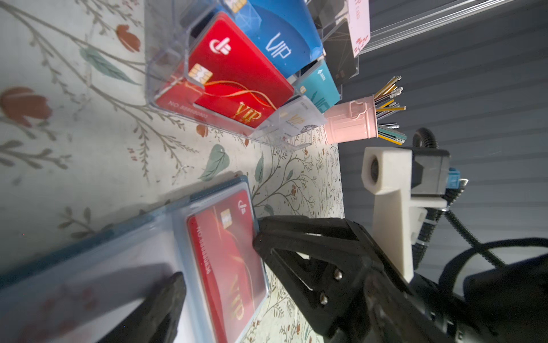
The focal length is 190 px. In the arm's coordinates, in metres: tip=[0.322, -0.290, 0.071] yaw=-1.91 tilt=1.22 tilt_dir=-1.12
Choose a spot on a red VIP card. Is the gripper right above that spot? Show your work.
Red VIP card: at (221, 230)
Going straight down, the gripper lands at: (208, 274)
Gap right in the image ~ 0.009 m
Gap up in the image ~ 0.023 m
Image right, in the arm's axes = (cos(yaw), sin(yaw)) = (cos(-1.91), sin(-1.91)) = (-0.333, -0.943)
Image up, in the arm's axes = (-sin(yaw), cos(yaw)) = (0.943, -0.333)
Move = gap right * image right + gap up * image up = 0.009 * (-0.333, -0.943) + 0.023 * (0.943, -0.333) = (0.019, -0.016) m
Target = tip + move = (0.322, -0.290) + (0.019, -0.016) = (0.341, -0.306) m
Distance to move = sqrt(0.019**2 + (-0.016)**2) = 0.025 m
Lined up (within 0.02 m)? 0.025 >= 0.02, so no
